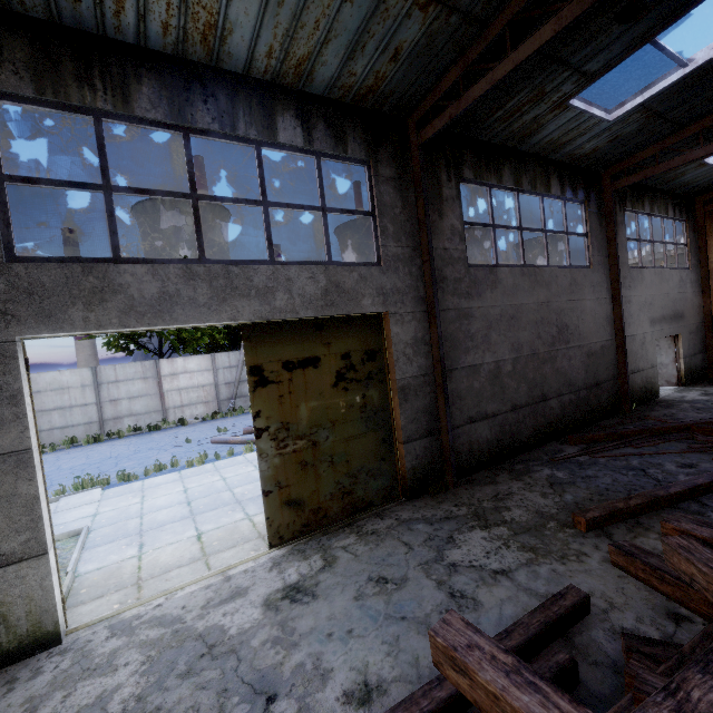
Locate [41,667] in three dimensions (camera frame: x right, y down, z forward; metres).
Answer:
(-3.68, 3.64, 4.17)

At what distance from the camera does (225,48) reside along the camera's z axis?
17.5ft

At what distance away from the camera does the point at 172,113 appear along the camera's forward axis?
5266 mm

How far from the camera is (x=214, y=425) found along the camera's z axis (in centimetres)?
1862

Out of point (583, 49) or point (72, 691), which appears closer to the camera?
point (72, 691)

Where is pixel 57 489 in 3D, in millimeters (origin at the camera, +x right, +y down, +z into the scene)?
(-8548, 3804, 10188)

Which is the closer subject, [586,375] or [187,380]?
[586,375]

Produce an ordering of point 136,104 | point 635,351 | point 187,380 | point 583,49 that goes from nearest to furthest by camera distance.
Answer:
point 136,104, point 583,49, point 635,351, point 187,380

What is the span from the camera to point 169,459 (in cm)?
1294

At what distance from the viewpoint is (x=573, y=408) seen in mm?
10414

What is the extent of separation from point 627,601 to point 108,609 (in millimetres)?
6913

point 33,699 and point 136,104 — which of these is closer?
point 33,699

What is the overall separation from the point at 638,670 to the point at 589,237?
11923mm

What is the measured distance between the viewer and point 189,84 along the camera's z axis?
213 inches

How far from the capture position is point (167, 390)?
20.1m

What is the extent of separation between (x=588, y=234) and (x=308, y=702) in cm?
1304

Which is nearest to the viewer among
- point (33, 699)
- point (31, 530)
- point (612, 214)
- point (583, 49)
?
point (33, 699)

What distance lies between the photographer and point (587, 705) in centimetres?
310

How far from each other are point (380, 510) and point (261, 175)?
652 centimetres

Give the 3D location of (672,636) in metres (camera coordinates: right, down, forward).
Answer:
(3.24, 2.87, 3.65)

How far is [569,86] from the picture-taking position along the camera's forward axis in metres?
7.36

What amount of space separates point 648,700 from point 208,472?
11295 millimetres

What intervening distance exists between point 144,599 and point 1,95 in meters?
6.89
